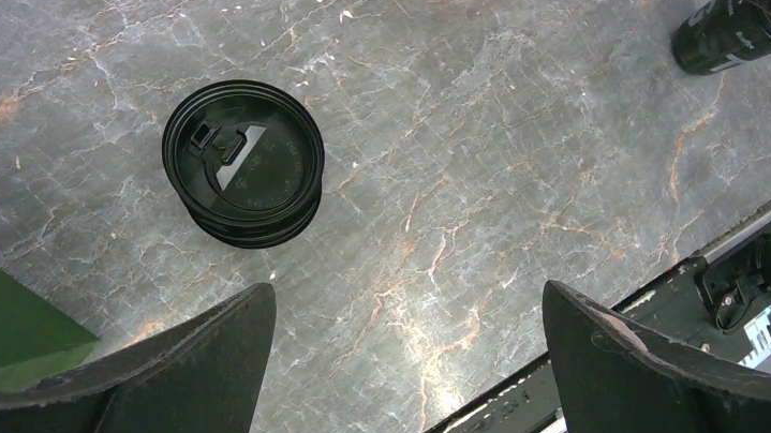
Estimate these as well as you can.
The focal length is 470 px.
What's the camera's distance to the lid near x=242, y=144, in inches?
around 11.3 inches
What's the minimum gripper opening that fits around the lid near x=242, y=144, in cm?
around 9.3 centimeters
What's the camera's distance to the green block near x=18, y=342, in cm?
around 21.3 centimeters
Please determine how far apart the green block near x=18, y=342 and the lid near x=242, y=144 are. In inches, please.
around 5.9 inches
